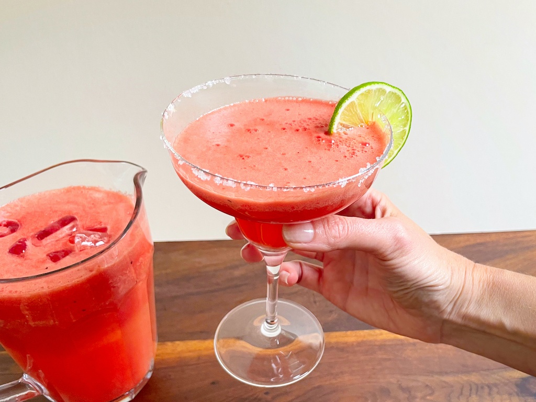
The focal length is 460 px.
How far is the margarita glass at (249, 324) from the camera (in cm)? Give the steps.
Opposite edges: (277, 73), (277, 386)
Real size ≈ 18.1 cm
Size in the image = 386 - 73 = 313 px
Depth = focal length · real size / size in the image = 460 · 18.1 / 313 = 26.6 cm
